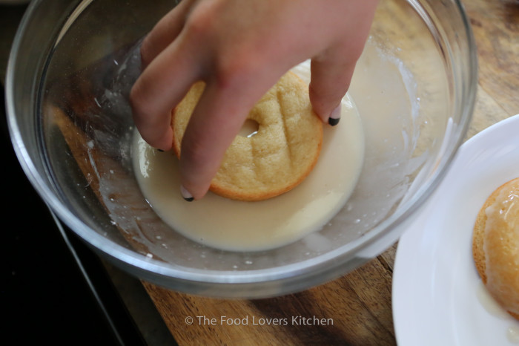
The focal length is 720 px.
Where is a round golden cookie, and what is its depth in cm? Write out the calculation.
Pixel: (266, 146)
Edge pixels: (179, 157), (321, 125)
Apparent size = sqrt((321 - 179)**2 + (157 - 125)**2) = 146 px
Real size ~ 7.6 cm
Distance from the camera = focal length * real size / apparent size = 720 * 7.6 / 146 = 37.5 cm
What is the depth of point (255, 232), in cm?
36.2
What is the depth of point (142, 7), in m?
0.399
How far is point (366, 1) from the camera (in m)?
0.303
